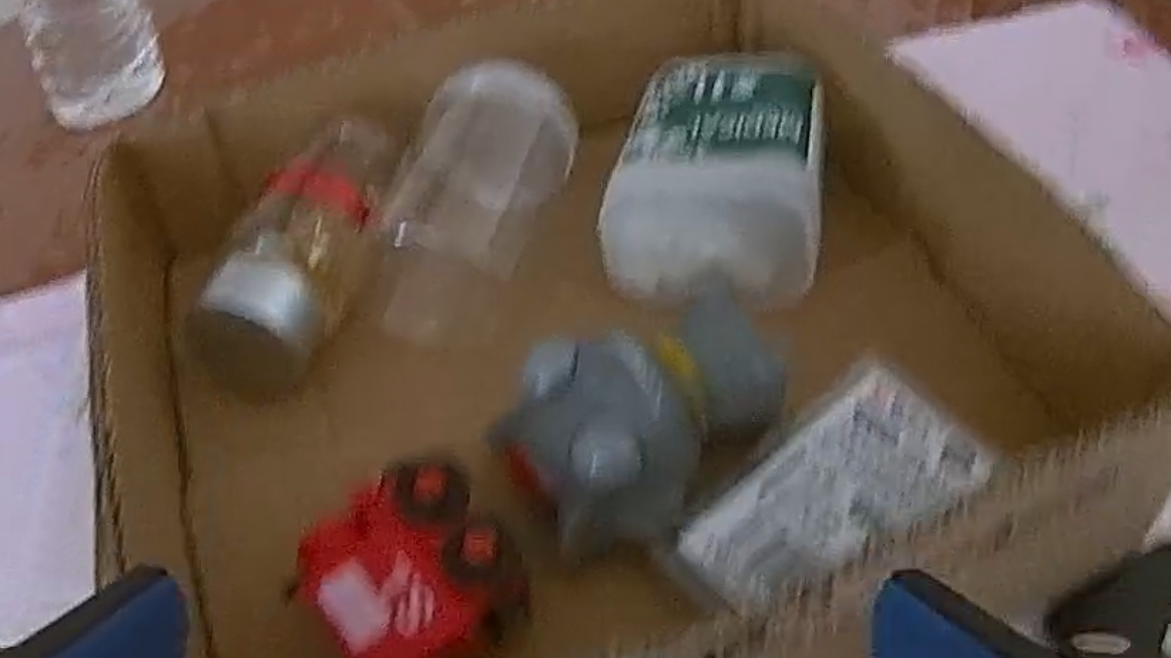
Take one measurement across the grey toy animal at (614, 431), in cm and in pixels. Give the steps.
True size ≈ 6.9 cm
Endpoints: (528, 489), (759, 335)
Size in the image = √((759 − 528)² + (489 − 335)²) = 278 px
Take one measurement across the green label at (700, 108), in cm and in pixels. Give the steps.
True size ≈ 5.7 cm
Endpoints: (638, 108), (814, 108)
Size in the image = 814 − 638 = 176 px
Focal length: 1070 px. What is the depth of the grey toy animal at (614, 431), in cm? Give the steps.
Distance from the camera = focal length × true size / size in the image = 1070 × 6.9 / 278 = 26.6 cm
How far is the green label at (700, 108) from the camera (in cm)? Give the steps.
Distance from the camera = focal length × true size / size in the image = 1070 × 5.7 / 176 = 34.7 cm
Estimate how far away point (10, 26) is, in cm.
57.9
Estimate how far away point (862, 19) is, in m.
0.47
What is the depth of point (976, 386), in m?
0.29
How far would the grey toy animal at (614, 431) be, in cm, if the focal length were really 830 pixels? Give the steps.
Distance from the camera = focal length × true size / size in the image = 830 × 6.9 / 278 = 20.6 cm
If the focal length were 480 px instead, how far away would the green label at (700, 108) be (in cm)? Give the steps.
Distance from the camera = focal length × true size / size in the image = 480 × 5.7 / 176 = 15.5 cm
